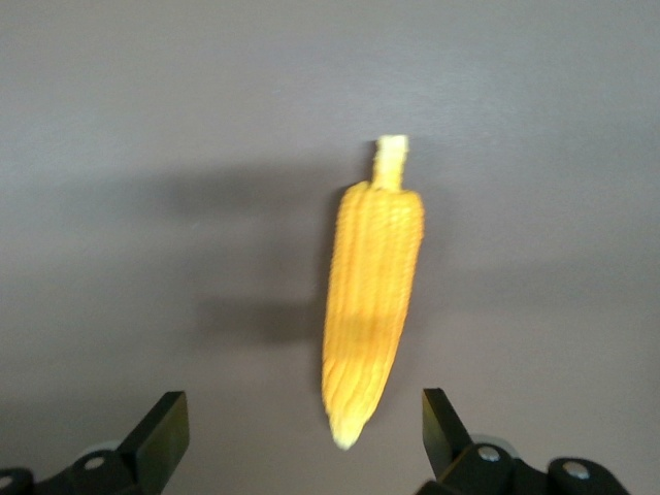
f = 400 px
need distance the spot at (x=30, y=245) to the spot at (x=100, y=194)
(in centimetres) 6.4 cm.
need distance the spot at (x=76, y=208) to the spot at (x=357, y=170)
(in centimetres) 18.9 cm.
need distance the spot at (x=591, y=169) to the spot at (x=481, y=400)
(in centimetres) 17.7 cm.
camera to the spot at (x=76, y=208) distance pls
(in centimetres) 26.5 cm.
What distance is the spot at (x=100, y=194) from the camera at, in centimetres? 26.2 cm.
